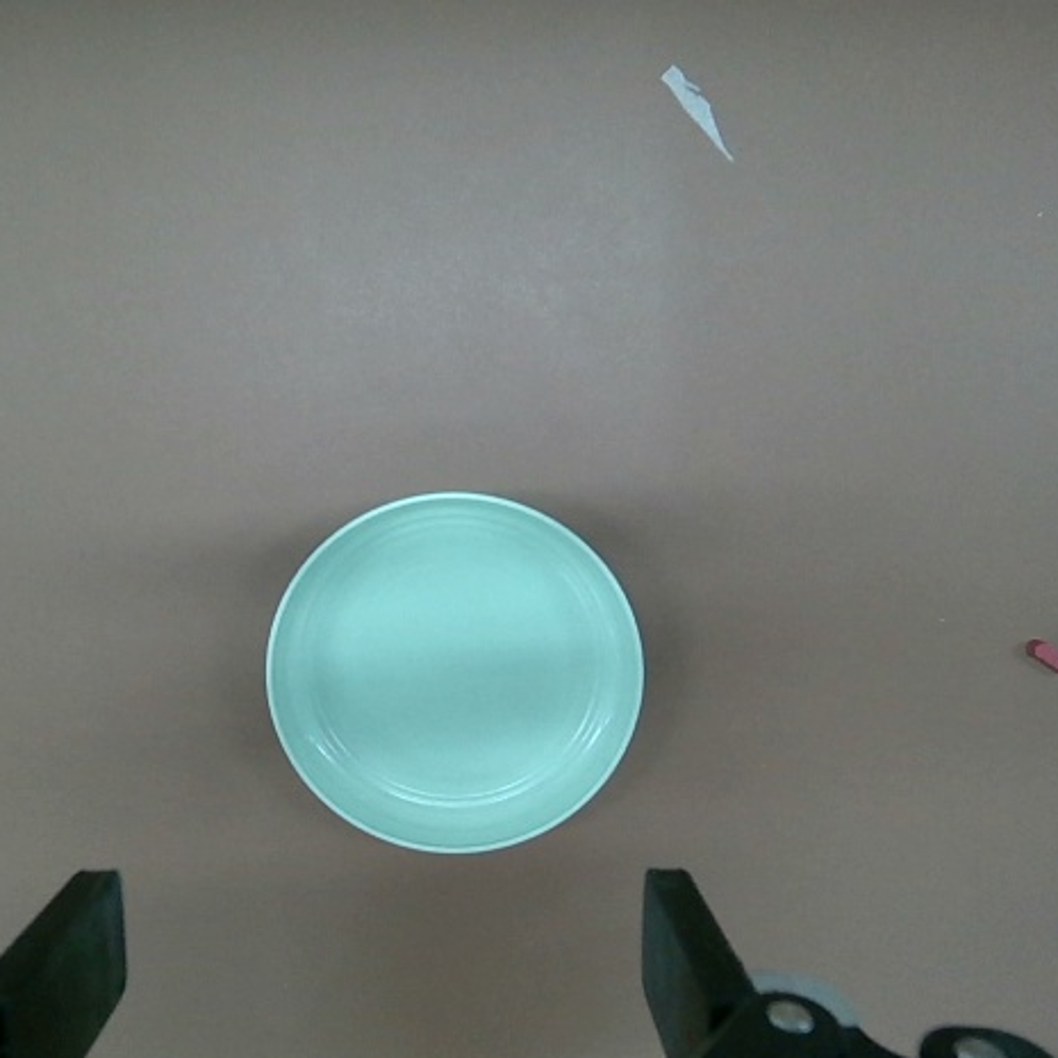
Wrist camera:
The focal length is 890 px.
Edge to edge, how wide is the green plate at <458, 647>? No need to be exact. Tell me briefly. I'd say 0.20 metres.
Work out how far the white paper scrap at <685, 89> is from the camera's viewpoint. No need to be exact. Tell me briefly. About 0.43 metres from the camera.
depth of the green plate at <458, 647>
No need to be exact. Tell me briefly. Depth: 0.48 metres.
